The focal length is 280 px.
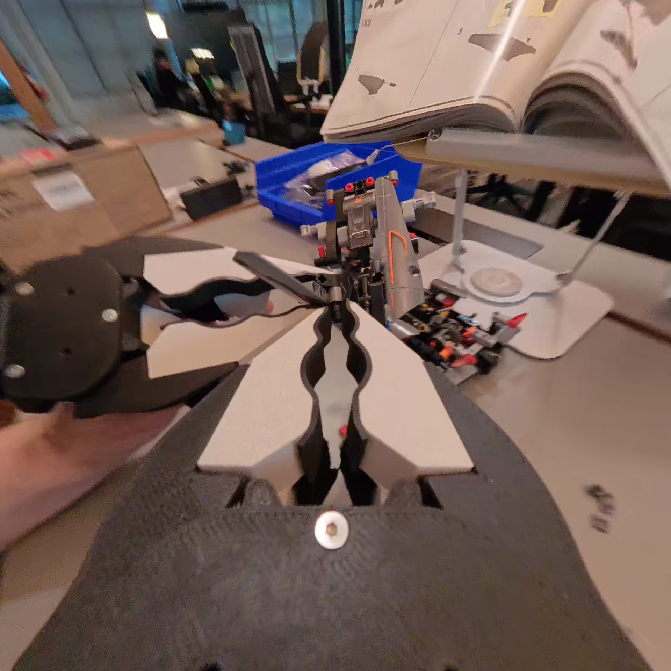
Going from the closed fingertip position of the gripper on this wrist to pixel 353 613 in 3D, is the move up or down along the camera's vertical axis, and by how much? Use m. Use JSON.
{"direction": "down", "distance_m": 0.055}

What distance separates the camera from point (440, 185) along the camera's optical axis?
2.497 m

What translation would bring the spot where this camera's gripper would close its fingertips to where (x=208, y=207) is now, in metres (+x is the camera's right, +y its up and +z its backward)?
(-0.278, 0.266, -0.465)

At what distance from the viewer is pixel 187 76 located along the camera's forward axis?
4.658 metres

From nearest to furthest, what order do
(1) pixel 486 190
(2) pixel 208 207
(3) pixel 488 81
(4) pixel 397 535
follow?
(4) pixel 397 535 < (3) pixel 488 81 < (2) pixel 208 207 < (1) pixel 486 190

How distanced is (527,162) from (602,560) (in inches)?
11.98

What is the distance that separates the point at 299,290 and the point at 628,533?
0.272 meters

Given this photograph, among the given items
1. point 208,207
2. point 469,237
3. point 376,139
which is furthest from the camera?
point 208,207

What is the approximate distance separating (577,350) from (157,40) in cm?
723.6

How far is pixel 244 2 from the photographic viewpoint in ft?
15.737

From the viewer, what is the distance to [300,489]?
0.729 feet

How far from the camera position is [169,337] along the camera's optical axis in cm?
13.8

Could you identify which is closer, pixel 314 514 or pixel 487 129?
pixel 314 514

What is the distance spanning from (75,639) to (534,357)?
358mm

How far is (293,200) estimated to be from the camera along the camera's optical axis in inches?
21.00

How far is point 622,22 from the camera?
0.170m

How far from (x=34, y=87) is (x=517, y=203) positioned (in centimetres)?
522.2

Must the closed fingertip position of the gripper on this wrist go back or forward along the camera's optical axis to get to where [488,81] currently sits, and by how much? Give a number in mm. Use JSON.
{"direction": "forward", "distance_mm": 79}

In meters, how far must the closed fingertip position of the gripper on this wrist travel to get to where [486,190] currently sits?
2.464

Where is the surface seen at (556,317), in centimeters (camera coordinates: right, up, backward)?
(26.1, 2.1, -33.2)

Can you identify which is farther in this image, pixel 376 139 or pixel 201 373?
pixel 376 139

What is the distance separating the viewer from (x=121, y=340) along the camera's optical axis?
133 mm

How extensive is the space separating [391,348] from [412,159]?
0.307 metres

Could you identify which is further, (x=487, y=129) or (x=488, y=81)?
(x=487, y=129)

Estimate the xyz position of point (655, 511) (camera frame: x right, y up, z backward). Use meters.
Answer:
(0.225, -0.124, -0.198)

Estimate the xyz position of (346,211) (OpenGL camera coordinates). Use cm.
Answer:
(0.8, 8.7, -19.6)

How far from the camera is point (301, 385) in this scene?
85mm
